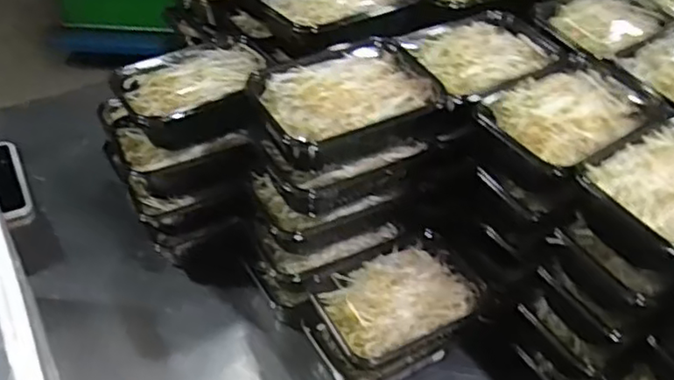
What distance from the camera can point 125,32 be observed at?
2649 millimetres

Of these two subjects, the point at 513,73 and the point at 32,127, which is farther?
the point at 32,127

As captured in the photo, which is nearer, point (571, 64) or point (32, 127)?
point (571, 64)

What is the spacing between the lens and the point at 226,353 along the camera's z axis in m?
0.784

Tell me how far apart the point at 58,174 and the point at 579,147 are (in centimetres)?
75.3

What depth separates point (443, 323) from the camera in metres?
0.699

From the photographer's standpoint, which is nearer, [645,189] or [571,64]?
[645,189]

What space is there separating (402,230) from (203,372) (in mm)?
287

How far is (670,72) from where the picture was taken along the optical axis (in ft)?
2.361

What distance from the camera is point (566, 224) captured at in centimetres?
64.7

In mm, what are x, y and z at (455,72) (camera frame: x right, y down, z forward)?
(130, -129, 715)

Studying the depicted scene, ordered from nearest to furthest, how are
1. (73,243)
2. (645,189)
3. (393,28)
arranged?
(645,189) < (393,28) < (73,243)

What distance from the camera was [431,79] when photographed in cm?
67.7

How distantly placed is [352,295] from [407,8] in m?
0.352

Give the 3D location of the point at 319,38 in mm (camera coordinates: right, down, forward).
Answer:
(-19, -173, 743)

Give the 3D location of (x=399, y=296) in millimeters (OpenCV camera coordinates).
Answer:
(67, 114, 701)

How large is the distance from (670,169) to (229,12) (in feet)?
1.950

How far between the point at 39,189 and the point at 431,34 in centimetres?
61.7

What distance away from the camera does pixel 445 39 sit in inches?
29.41

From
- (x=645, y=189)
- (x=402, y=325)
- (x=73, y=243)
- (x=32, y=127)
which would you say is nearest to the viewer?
(x=645, y=189)

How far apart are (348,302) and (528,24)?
39.6 centimetres

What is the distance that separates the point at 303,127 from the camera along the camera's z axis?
62.3cm

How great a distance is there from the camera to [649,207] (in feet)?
1.869
